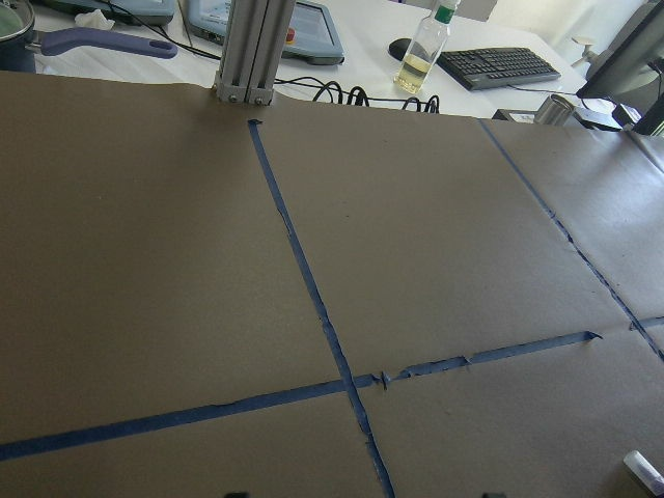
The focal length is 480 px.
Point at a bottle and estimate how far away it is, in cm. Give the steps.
Pixel: (432, 33)
Edges: (414, 36), (441, 49)
Apparent span = √((441 − 414)² + (49 − 36)²) = 30 px
True span ≈ 5.9 cm
Distance from the camera = focal length × true span ÷ apparent span = 480 × 5.9 ÷ 30 = 94.4 cm
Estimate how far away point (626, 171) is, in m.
0.860
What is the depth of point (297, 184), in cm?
53.7
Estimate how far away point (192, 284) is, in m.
0.407
